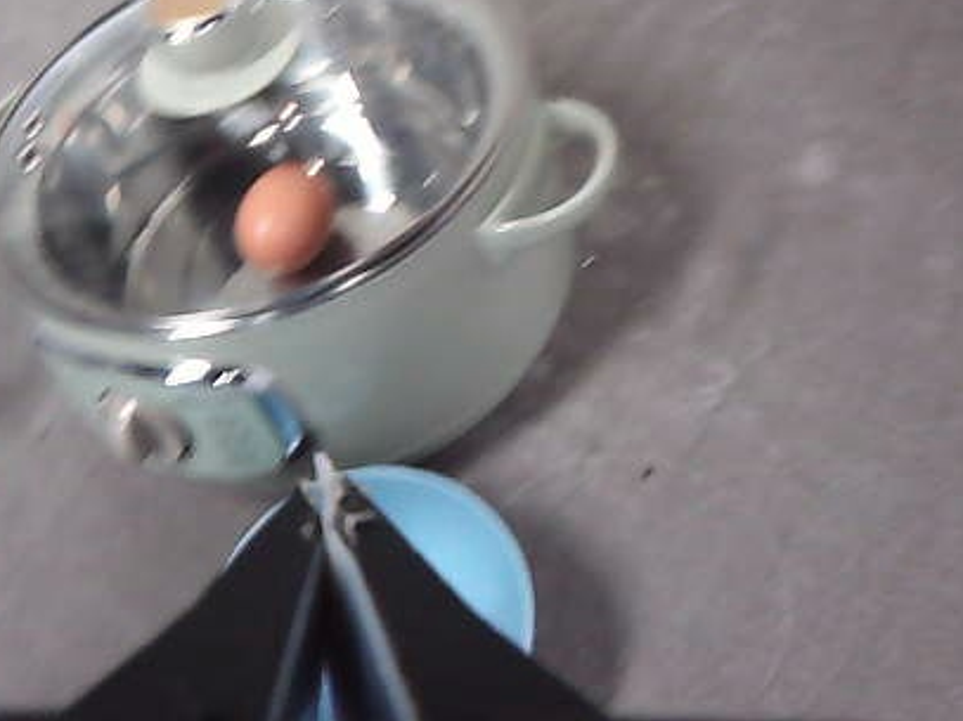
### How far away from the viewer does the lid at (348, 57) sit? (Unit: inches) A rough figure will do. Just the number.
20

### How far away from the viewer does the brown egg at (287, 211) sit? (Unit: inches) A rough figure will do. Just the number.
19

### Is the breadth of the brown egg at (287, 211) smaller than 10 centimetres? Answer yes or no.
Yes

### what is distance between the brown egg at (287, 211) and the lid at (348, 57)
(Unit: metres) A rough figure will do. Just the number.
0.09

